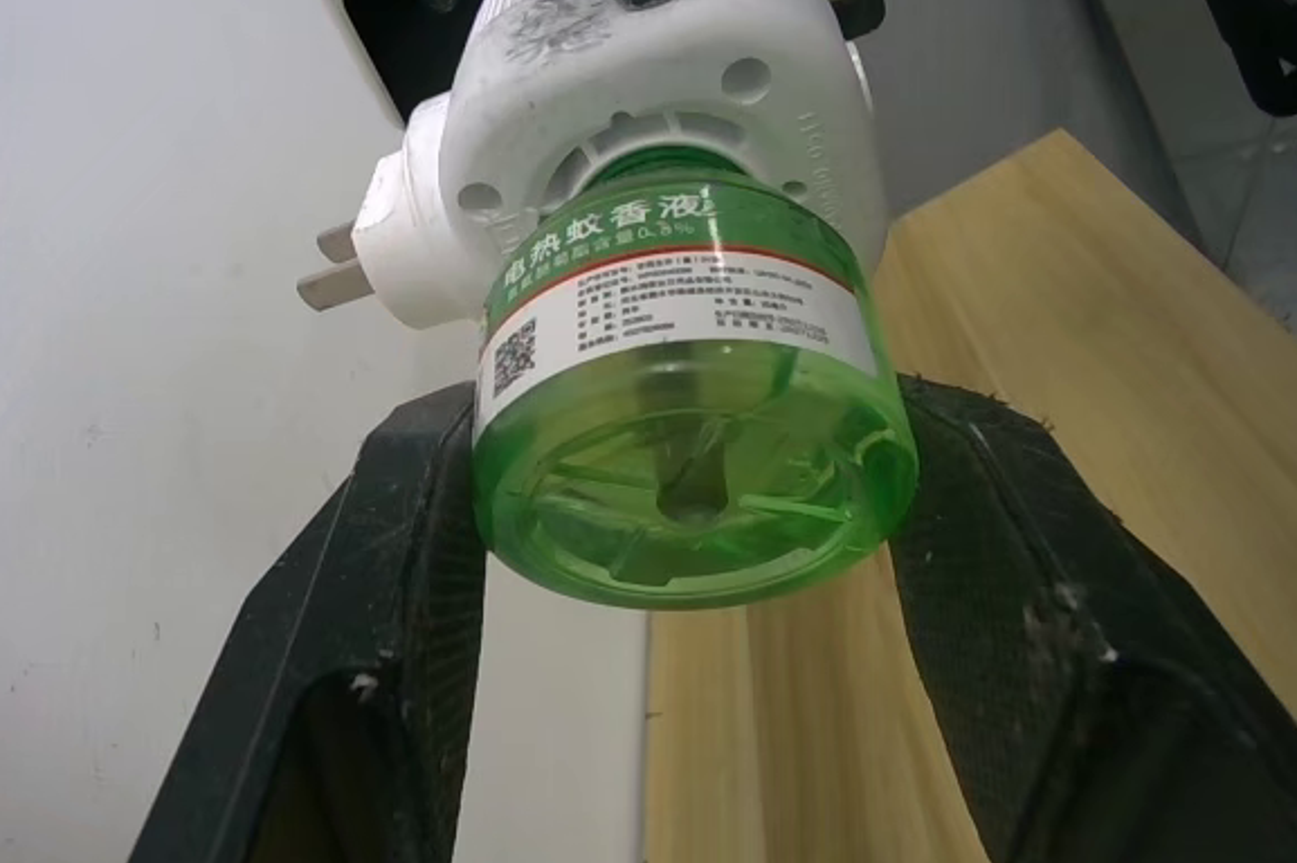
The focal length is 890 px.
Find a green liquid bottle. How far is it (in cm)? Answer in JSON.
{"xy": [695, 446], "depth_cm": 7.8}
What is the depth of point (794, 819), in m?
0.315
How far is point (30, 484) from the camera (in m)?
0.213
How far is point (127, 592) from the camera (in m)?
0.218
